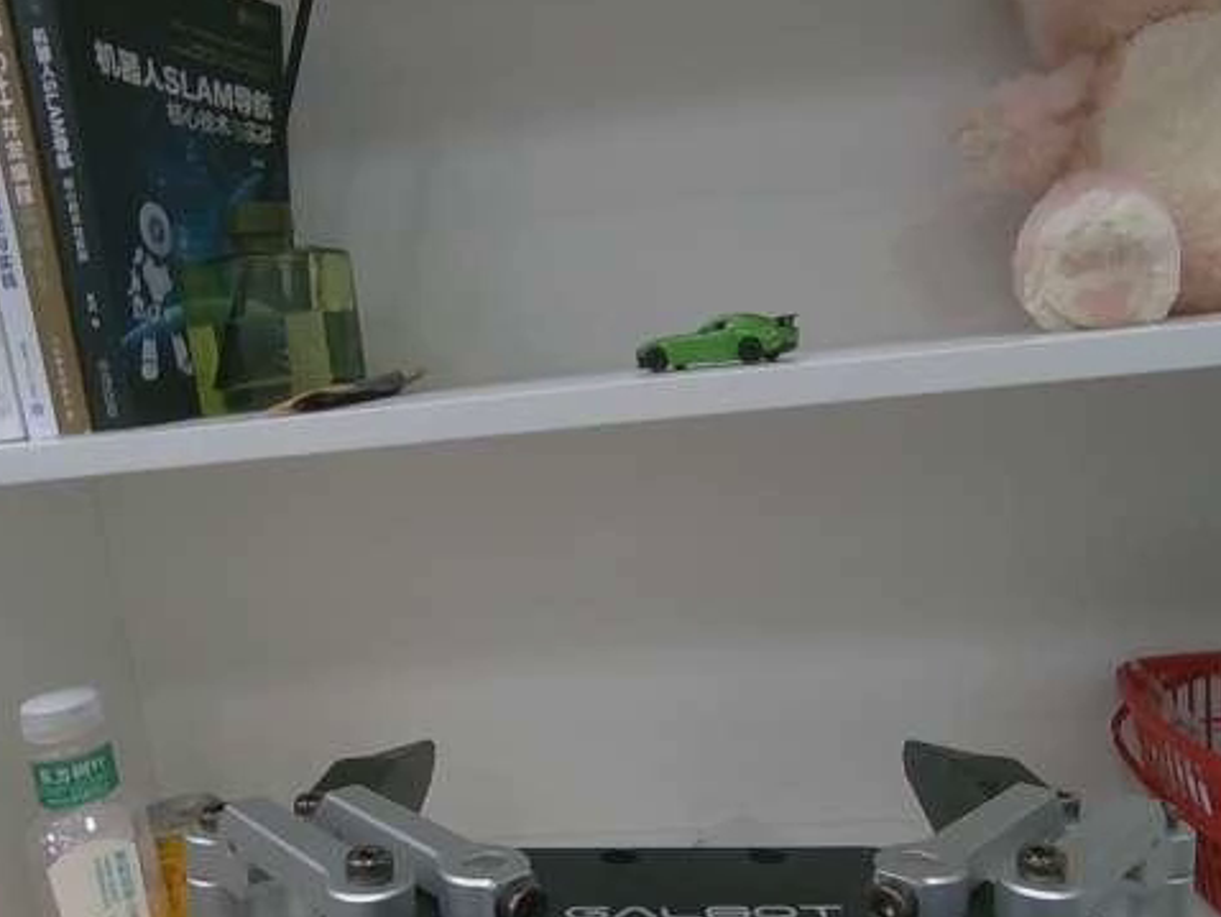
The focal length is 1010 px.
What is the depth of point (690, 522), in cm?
70.3
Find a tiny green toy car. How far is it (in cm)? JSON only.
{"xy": [719, 346], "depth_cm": 49.2}
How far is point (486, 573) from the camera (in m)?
0.728
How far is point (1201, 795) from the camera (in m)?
0.555
